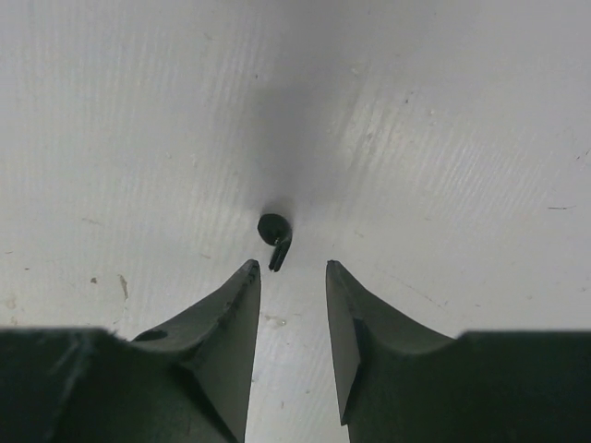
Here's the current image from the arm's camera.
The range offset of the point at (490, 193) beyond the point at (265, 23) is 3.1 centimeters.
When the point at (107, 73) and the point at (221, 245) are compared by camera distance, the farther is the point at (221, 245).
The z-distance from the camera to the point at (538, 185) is 17.3 centimeters.
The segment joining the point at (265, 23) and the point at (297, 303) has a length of 13.9 centimeters.
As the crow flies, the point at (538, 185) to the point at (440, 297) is 7.6 centimeters.
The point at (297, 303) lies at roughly 20.2 centimeters from the camera.
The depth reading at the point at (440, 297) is 20.1 centimeters.
